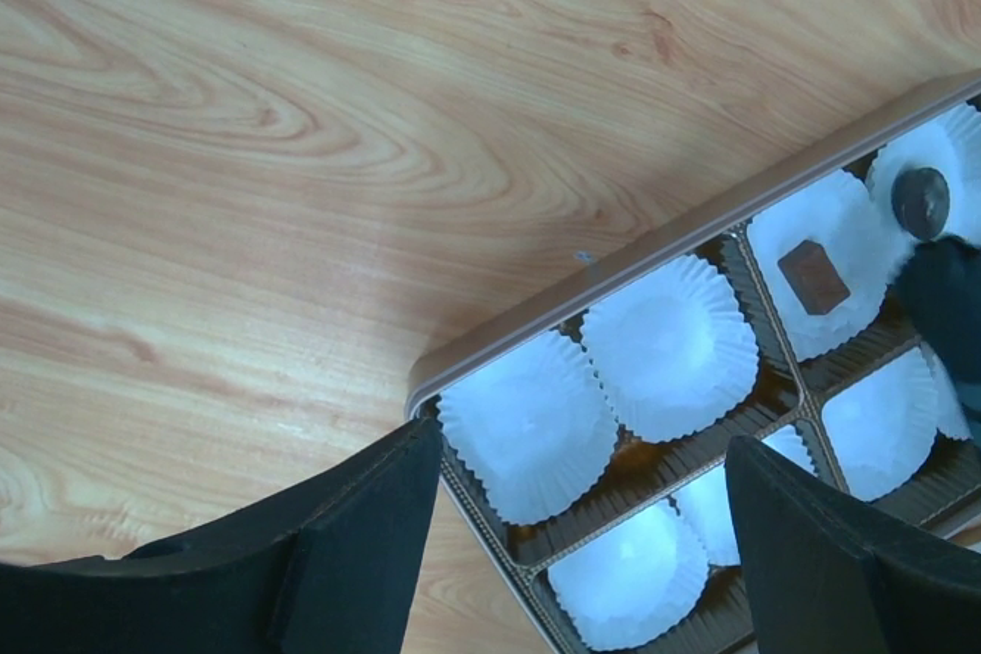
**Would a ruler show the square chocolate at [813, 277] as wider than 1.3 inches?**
no

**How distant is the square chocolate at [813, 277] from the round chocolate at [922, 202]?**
2.6 inches

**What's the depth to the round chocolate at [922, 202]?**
12.4 inches

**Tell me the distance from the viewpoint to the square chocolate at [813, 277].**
12.5 inches

